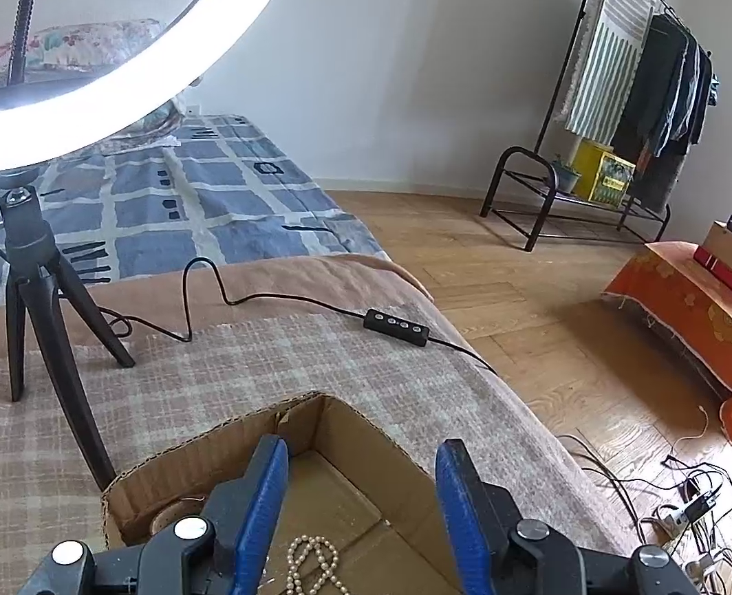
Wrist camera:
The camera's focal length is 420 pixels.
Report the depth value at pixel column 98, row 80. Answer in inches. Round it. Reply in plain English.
Pixel column 98, row 80 has a depth from the camera of 6 in.
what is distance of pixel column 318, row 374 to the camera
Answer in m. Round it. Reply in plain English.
The depth of pixel column 318, row 374 is 0.37 m.
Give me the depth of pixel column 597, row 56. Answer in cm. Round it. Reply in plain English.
Pixel column 597, row 56 is at a depth of 140 cm.
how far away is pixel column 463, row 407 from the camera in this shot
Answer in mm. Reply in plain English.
The camera is separated from pixel column 463, row 407 by 372 mm.
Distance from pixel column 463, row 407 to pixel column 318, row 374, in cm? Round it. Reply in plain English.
Pixel column 463, row 407 lies at a distance from pixel column 318, row 374 of about 14 cm.
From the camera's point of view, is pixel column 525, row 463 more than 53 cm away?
No.
